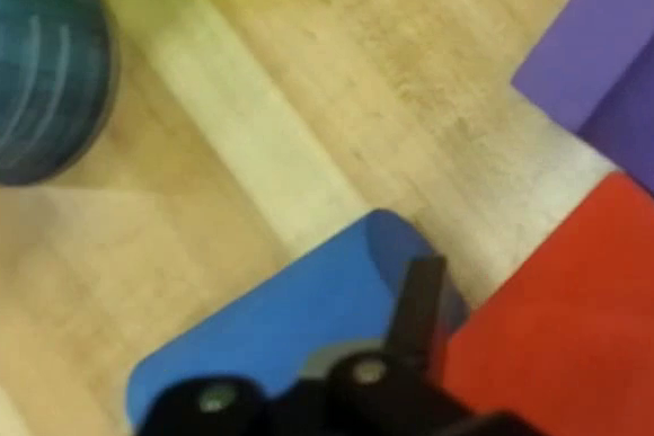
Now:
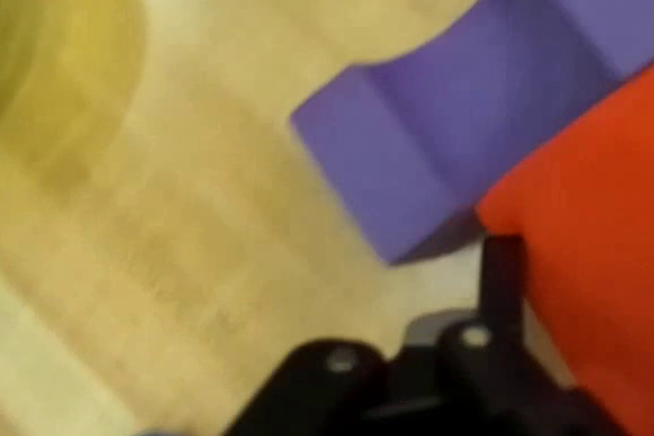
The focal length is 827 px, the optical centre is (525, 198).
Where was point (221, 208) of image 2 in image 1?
[473, 23]
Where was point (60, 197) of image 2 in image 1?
out of view
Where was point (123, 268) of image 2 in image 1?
[371, 66]
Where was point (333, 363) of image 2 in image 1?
on the gripper
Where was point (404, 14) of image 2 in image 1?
out of view
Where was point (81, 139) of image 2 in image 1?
out of view
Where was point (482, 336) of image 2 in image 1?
on the gripper
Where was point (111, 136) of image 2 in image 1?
out of view
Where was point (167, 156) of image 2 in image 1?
out of view
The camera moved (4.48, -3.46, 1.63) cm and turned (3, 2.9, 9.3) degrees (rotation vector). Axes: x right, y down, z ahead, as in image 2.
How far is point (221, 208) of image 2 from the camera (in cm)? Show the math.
Same point in image 1: (473, 23)
Lens distortion: small
With the camera's turn undone = (473, 23) rotated by (-3, -2.9, -9.3) degrees = (408, 81)
Disparity in x = 408 - 221 = 187 px
Pixels from centre = 408 - 525 = -117 px
Depth = (focal length * move right - pixels from centre * move ahead) / disparity = (827 * 4.48 - (-117) * 1.63) / 187 = (3704.96 - (-190.71)) / 187 = 3895.67 / 187 = 20.8 cm
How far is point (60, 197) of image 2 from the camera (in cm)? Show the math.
Same point in image 1: out of view, so can't triangulate
Depth by eye ≈ 21.7 cm
